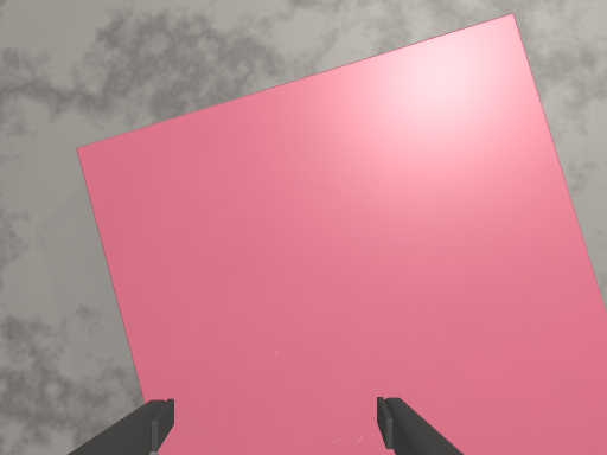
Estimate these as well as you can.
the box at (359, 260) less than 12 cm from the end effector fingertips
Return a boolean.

True

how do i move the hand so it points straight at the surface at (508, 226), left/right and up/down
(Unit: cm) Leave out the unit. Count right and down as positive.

[9.7, -6.0]

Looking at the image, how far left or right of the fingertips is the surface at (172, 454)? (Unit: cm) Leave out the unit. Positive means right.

-5.0

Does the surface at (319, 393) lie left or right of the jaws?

right

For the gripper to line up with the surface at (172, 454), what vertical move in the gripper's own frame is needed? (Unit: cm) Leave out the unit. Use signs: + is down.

4.2

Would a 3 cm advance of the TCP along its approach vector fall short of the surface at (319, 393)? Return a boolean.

True

